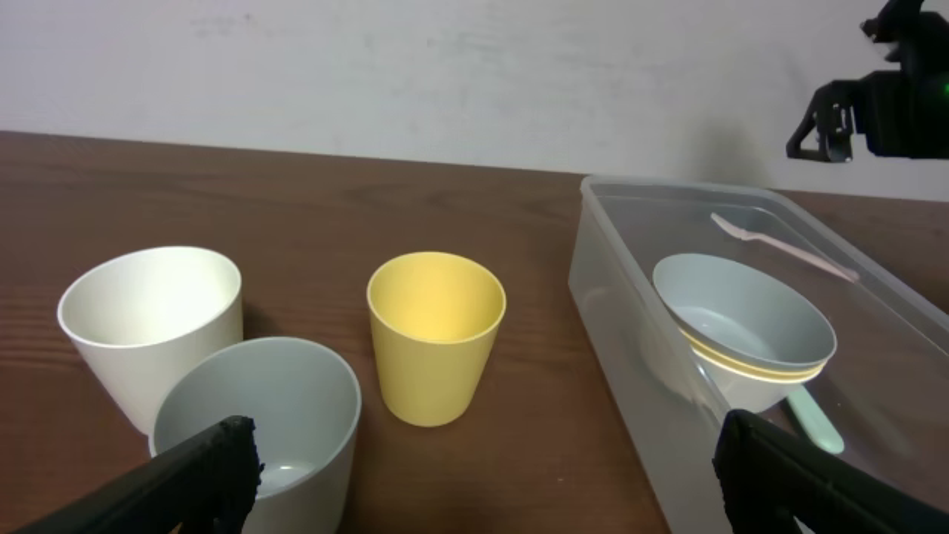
If you removed whichever of the yellow cup at [436, 297] or the white cup at [150, 309] is further right in the image, which would remain?
Answer: the white cup
When shrinking the frame from the right edge only, which survives the crop longest, the white cup at [150, 309] or the yellow cup at [436, 297]?
Answer: the white cup
